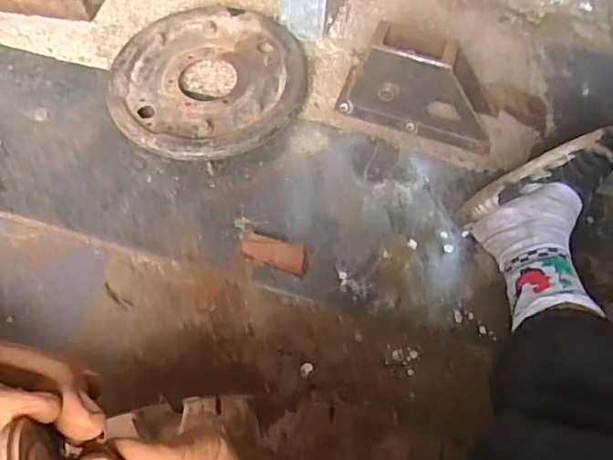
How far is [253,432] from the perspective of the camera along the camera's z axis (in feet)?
1.588

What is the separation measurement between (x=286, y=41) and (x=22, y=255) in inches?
19.26

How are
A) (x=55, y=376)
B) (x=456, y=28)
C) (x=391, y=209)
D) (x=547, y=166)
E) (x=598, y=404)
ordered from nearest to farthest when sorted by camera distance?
(x=55, y=376)
(x=598, y=404)
(x=547, y=166)
(x=391, y=209)
(x=456, y=28)

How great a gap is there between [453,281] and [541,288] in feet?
0.442

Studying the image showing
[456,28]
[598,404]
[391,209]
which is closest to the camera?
[598,404]

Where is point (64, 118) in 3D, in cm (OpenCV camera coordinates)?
(-35.8, -16.5, 84.3)

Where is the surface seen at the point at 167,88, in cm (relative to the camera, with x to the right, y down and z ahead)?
(-20.8, -21.1, 85.2)

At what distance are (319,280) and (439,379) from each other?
0.192 metres

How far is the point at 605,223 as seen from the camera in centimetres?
78.0

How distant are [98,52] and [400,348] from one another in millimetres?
649

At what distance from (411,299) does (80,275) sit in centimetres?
42.9

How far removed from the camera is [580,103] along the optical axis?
88.0 cm

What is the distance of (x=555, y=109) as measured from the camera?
2.847 feet

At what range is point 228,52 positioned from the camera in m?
0.883

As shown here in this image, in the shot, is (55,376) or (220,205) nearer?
(55,376)

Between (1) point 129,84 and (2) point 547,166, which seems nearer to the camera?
(2) point 547,166

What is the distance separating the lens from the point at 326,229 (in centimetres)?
78.0

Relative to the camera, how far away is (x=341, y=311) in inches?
28.67

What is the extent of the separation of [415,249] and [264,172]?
23.9cm

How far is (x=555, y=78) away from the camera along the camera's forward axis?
2.930ft

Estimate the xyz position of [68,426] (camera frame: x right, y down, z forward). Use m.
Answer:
(-0.079, 0.065, 0.190)

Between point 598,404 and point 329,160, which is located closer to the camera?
point 598,404

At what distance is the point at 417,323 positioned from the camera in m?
0.726
